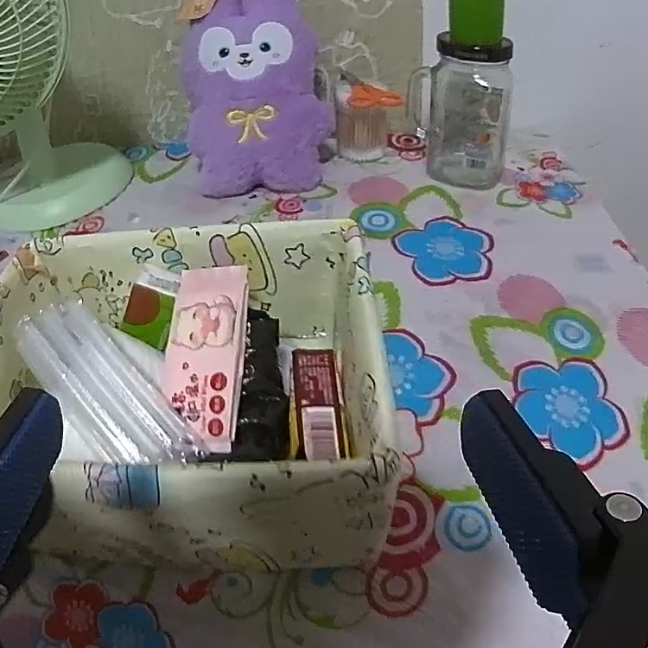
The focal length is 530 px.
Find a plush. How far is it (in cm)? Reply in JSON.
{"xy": [257, 126], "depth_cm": 47.9}
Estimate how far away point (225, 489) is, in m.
0.165
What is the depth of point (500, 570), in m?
0.202
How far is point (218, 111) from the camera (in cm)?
48.5
